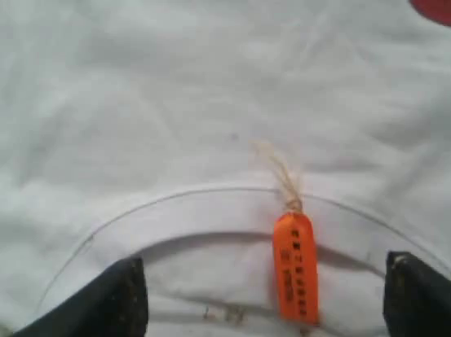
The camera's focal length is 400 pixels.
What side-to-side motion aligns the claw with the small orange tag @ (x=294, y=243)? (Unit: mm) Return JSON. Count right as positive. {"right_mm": 12}
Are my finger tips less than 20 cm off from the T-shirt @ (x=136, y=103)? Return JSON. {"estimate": true}
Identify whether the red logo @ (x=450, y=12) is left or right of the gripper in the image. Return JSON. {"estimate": "right"}
